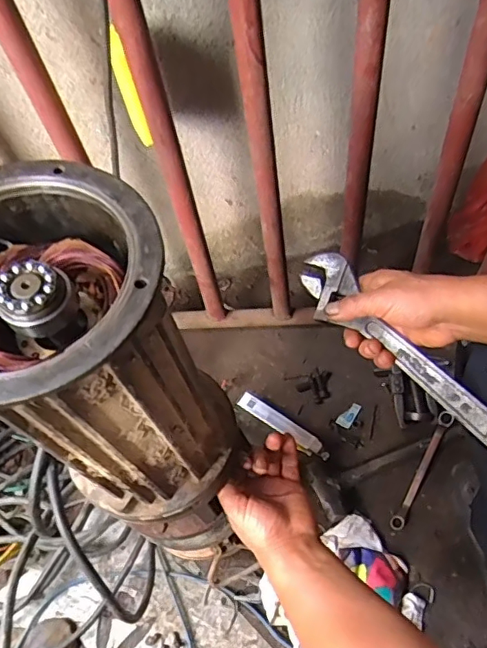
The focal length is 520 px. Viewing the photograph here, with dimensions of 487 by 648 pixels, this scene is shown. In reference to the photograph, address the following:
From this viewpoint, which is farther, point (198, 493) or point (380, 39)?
point (380, 39)

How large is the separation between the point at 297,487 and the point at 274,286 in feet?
1.367

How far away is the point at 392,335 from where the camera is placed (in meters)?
0.546

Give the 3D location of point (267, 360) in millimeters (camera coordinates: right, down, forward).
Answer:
(47, 73, 987)

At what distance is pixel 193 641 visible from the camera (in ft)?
2.419

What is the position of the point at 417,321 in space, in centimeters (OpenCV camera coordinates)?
(16.5, -0.1, 48.9)

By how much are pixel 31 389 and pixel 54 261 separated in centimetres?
12.9

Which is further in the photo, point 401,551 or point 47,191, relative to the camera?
point 401,551

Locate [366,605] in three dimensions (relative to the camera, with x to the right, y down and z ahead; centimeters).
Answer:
(10.2, 23.5, 39.8)

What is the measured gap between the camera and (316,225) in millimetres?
1043

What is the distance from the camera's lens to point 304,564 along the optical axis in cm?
46.6

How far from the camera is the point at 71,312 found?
36.3cm

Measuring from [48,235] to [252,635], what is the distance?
24.97 inches

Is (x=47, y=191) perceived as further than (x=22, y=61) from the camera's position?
No

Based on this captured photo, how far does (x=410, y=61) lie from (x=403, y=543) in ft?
2.400

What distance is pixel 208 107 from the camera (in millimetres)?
822

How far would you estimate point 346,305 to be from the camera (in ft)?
1.711

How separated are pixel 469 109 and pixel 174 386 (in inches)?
18.76

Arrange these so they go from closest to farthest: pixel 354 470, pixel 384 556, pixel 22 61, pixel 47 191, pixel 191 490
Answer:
pixel 47 191 < pixel 191 490 < pixel 22 61 < pixel 384 556 < pixel 354 470

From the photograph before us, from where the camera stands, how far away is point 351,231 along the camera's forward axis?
31.49 inches

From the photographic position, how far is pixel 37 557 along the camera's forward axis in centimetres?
81.0

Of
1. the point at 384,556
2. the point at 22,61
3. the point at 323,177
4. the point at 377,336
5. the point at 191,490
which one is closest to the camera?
the point at 191,490

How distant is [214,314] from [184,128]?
300 millimetres
